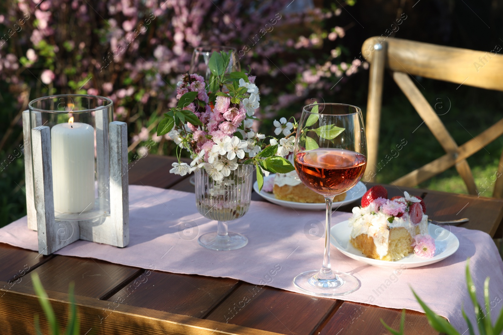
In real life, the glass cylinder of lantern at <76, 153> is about 15.8 centimetres long.
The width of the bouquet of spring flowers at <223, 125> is 16.8 centimetres.
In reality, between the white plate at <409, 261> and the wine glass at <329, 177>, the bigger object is the wine glass.
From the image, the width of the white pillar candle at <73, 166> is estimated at 5.2 centimetres.
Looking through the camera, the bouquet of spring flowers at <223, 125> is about 96.5 centimetres away.
